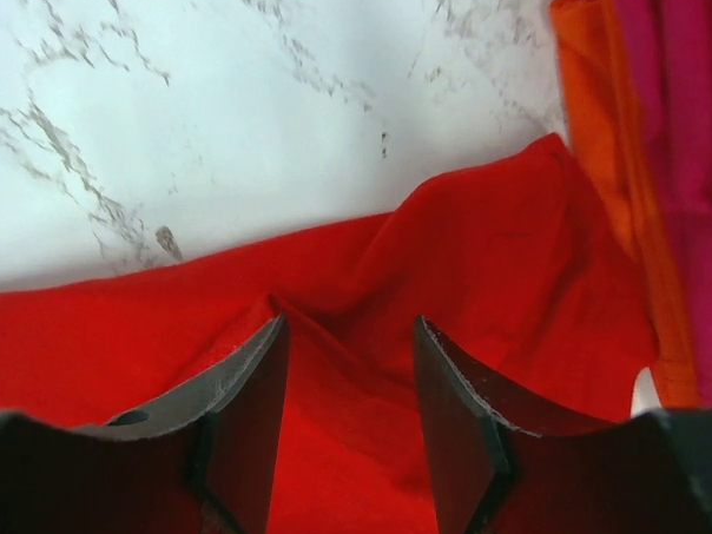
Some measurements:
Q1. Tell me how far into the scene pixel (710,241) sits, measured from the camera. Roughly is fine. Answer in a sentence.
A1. Along the camera's viewing axis, pixel (710,241) is 13 cm out.

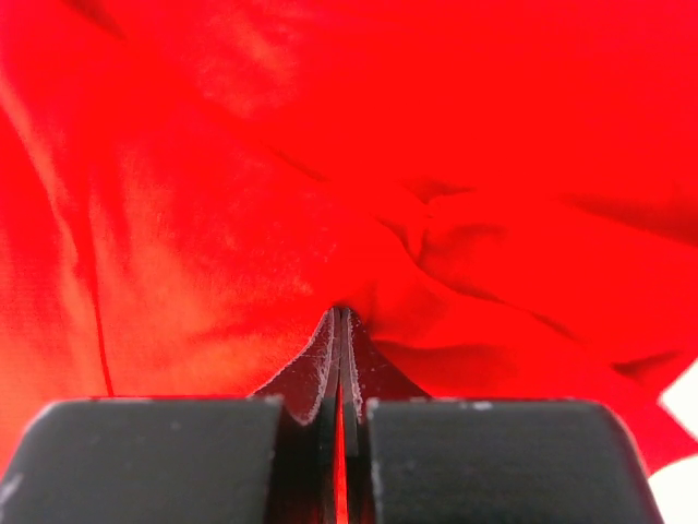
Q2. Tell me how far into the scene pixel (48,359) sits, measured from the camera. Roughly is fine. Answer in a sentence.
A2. Along the camera's viewing axis, pixel (48,359) is 18 cm out.

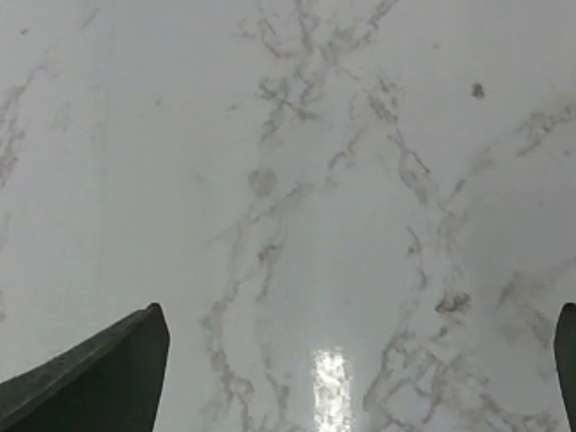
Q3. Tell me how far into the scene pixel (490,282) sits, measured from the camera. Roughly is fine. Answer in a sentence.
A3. Along the camera's viewing axis, pixel (490,282) is 25 cm out.

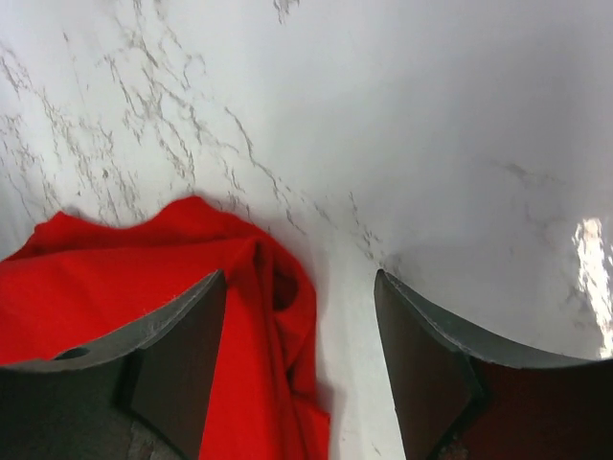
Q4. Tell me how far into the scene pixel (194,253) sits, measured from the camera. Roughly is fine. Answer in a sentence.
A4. Along the camera's viewing axis, pixel (194,253) is 17 cm out.

